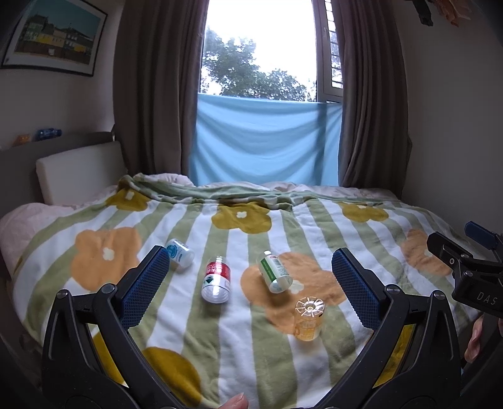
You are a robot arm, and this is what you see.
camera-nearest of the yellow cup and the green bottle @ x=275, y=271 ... the yellow cup
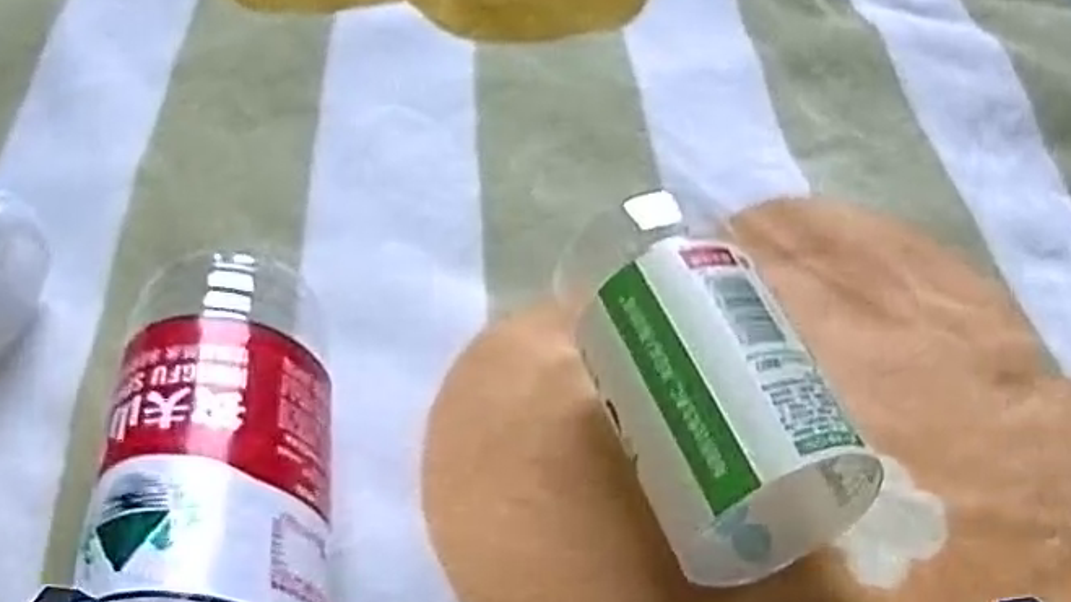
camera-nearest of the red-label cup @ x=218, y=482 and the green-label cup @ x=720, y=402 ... the red-label cup
